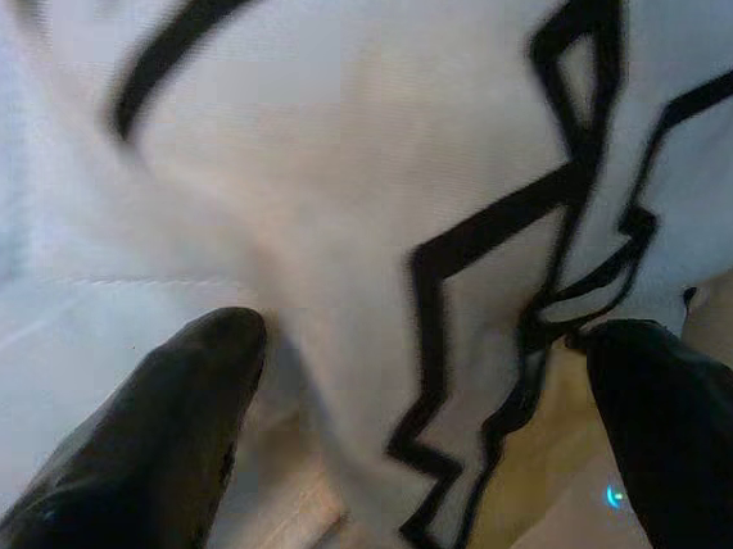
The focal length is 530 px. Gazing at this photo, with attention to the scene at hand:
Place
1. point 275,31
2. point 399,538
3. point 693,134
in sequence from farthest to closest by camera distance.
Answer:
point 399,538, point 693,134, point 275,31

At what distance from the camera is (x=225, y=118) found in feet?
0.25

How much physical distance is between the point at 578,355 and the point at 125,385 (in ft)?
0.28

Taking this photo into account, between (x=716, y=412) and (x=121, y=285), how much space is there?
102 mm

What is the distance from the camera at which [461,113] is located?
0.07 m

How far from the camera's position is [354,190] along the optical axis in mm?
76

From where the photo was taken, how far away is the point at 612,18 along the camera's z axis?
72 mm

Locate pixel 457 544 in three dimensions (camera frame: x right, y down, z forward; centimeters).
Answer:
(2.2, 6.5, 12.2)

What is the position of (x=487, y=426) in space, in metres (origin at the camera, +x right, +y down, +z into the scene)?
(0.025, 0.031, 0.105)

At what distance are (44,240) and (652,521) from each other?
0.383 feet

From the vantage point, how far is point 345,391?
9.1 centimetres

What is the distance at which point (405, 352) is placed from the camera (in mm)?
86

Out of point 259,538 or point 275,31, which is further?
point 259,538

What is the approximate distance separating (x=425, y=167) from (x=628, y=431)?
56 mm

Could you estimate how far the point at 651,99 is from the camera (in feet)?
0.27

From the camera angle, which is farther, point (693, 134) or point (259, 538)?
point (259, 538)

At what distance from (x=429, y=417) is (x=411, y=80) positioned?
0.06 meters

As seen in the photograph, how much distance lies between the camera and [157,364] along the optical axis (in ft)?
0.24

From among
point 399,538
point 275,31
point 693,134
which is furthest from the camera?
point 399,538

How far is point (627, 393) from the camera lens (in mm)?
87

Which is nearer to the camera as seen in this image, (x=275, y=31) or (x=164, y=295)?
(x=275, y=31)

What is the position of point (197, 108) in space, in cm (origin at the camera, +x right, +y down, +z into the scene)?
(-2.4, -2.4, 7.7)
